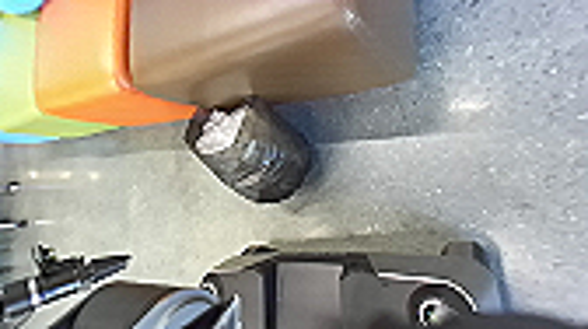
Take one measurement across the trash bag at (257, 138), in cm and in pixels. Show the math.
True span ≈ 21.0 cm
Edge pixels: (219, 177), (279, 118)
Span in the image = √((279 - 219)² + (177 - 118)²) = 84 px
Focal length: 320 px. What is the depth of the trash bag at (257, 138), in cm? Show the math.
Depth = focal length × true span / span in the image = 320 × 21.0 / 84 = 80.0 cm
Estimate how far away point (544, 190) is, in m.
0.649
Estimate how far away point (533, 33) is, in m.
0.669
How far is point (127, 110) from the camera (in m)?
1.023
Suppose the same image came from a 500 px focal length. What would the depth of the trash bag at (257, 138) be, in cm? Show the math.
Depth = focal length × true span / span in the image = 500 × 21.0 / 84 = 125.0 cm
